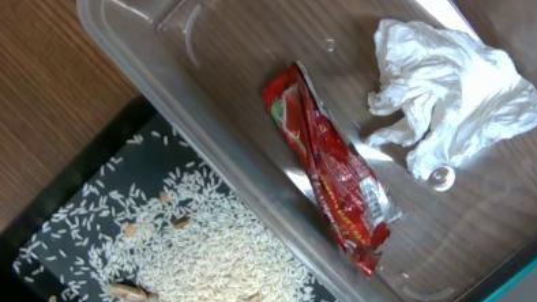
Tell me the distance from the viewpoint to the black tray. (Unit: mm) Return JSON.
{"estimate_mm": 296}
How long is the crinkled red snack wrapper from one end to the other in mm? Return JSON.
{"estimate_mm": 133}
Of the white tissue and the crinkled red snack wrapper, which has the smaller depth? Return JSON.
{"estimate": "white tissue"}
